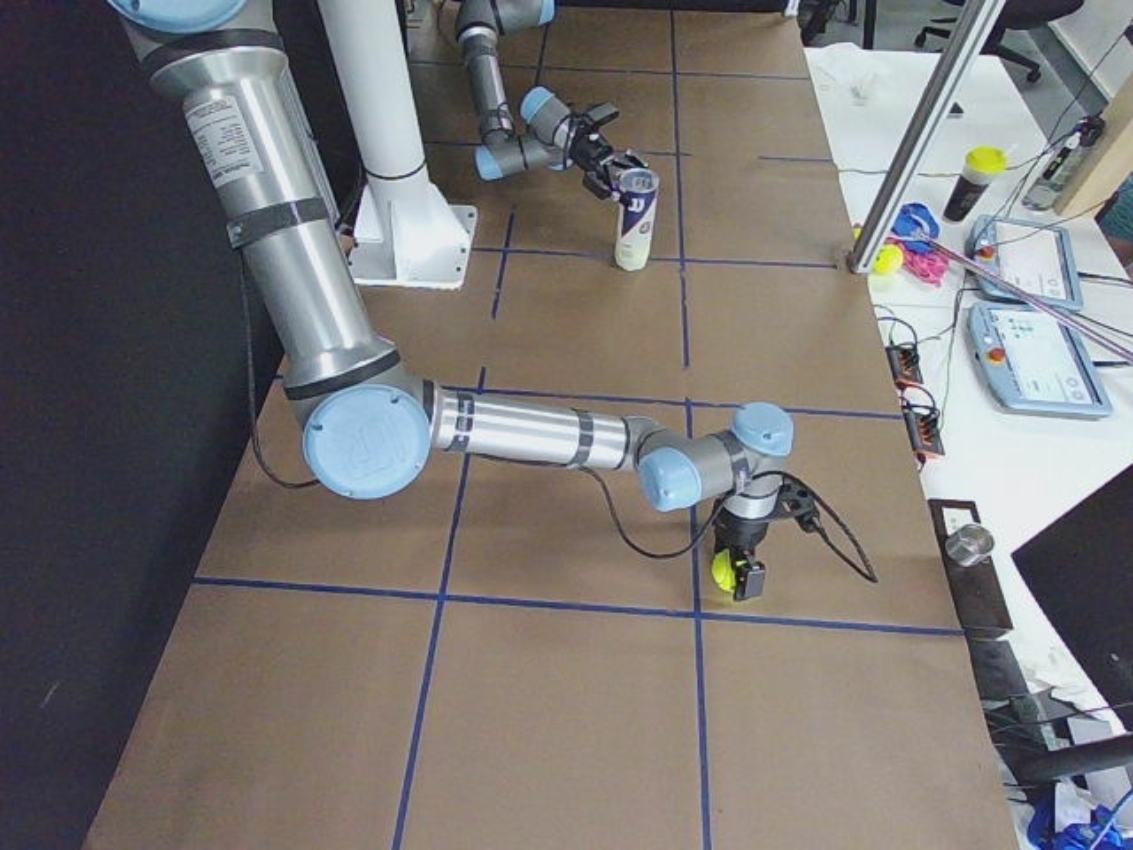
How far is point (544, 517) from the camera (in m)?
1.099
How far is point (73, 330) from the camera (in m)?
0.843
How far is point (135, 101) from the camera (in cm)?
91.1
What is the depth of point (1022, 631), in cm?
109.0
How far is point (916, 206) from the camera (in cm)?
172.4
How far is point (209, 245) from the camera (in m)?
1.157
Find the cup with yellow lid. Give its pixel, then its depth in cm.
(981, 163), 156.4 cm
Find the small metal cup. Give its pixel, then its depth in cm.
(971, 544), 108.5 cm
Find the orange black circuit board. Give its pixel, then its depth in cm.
(903, 358), 138.1 cm
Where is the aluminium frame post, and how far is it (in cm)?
(969, 29), 102.1 cm
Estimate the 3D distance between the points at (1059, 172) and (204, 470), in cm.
212.2
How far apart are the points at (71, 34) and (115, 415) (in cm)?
48.9
